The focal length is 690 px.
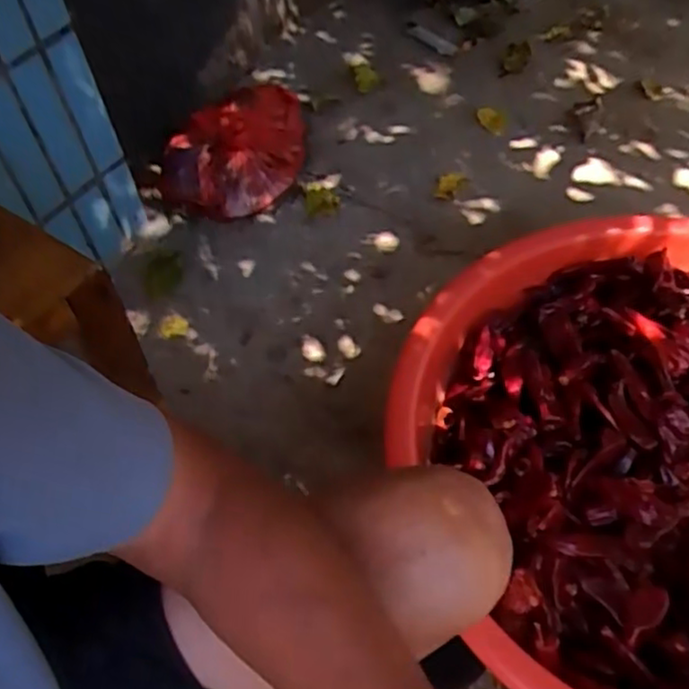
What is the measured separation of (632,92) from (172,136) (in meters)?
0.80

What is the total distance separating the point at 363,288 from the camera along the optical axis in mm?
1060

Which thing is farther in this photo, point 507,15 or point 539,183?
point 507,15

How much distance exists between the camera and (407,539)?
364mm

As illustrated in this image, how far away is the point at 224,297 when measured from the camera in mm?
1068

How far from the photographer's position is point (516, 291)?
0.82 meters

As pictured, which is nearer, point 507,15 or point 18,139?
point 18,139

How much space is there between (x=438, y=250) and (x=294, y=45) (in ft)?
1.86

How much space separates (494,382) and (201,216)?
604 millimetres

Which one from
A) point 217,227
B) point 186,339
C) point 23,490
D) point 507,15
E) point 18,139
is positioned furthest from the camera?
point 507,15

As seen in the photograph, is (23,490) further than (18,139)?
No

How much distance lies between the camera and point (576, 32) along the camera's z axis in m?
1.27

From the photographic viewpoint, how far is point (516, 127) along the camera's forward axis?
119.9 centimetres

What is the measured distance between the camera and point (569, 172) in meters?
1.14

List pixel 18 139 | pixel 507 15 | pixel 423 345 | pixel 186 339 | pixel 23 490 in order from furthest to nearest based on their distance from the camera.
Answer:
pixel 507 15
pixel 186 339
pixel 18 139
pixel 423 345
pixel 23 490

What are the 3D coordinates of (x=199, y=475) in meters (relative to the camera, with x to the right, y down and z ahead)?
(-0.075, 0.068, 0.357)

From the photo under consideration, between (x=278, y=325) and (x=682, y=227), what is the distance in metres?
0.56

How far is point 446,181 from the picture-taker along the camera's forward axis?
3.715ft

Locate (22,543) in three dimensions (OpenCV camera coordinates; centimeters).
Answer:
(-13.8, 8.5, 29.2)

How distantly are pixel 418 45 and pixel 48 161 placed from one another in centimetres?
77.7

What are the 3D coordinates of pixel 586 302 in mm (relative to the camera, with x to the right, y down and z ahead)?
(282, -49, 805)

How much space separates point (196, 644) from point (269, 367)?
61.5 cm

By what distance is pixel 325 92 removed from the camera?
1266mm
